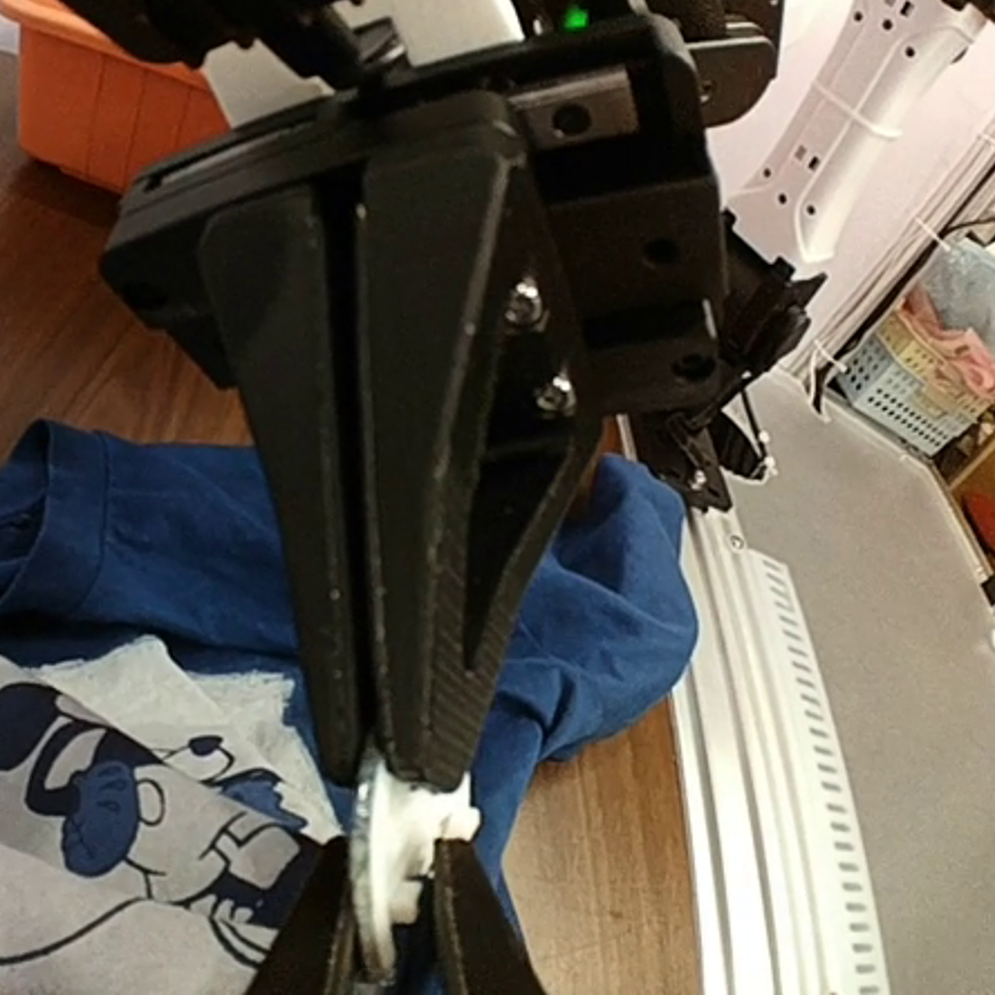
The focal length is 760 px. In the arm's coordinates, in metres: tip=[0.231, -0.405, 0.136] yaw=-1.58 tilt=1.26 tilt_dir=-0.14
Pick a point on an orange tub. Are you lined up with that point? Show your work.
Orange tub: pixel (104, 115)
Where the gripper would land if lowered straight down: (397, 872)
Offset right in the picture ≈ -0.148 m
Offset up in the picture ≈ 0.365 m
Picture right, in the arm's axes = (cos(yaw), sin(yaw)) = (cos(-1.58), sin(-1.58)) = (-0.009, -1.000)
Picture up, in the arm's axes = (-sin(yaw), cos(yaw)) = (1.000, -0.009)
Move = offset right × picture right + offset up × picture up = -0.148 × (-0.009, -1.000) + 0.365 × (1.000, -0.009) = (0.366, 0.145) m
Target = tip + move = (0.231, -0.405) + (0.366, 0.145) = (0.597, -0.260) m
Distance to move = √(0.366² + 0.145²) = 0.394 m
Lined up (within 0.02 m)? 0.394 ≥ 0.02, so no
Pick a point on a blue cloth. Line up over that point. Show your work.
Blue cloth: pixel (97, 541)
Where the gripper would land if lowered straight down: (397, 872)
Offset right in the picture ≈ -0.062 m
Offset up in the picture ≈ 0.120 m
Picture right, in the arm's axes = (cos(yaw), sin(yaw)) = (cos(-1.58), sin(-1.58)) = (-0.009, -1.000)
Picture up, in the arm's axes = (-sin(yaw), cos(yaw)) = (1.000, -0.009)
Move = offset right × picture right + offset up × picture up = -0.062 × (-0.009, -1.000) + 0.120 × (1.000, -0.009) = (0.121, 0.061) m
Target = tip + move = (0.231, -0.405) + (0.121, 0.061) = (0.352, -0.344) m
Distance to move = √(0.121² + 0.061²) = 0.136 m
Lined up already (within 0.02 m)? 0.136 ≥ 0.02, so no
